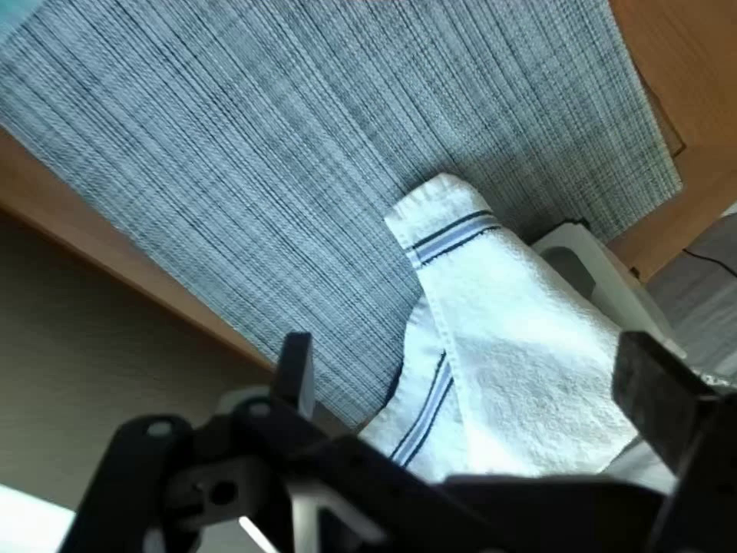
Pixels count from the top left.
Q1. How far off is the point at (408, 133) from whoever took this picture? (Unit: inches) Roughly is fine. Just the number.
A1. 15

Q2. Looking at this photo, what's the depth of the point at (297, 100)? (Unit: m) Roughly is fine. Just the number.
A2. 0.34

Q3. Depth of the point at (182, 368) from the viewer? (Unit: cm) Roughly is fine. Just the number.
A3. 42

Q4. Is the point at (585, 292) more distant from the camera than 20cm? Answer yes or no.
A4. Yes.

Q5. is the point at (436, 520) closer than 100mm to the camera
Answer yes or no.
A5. Yes.

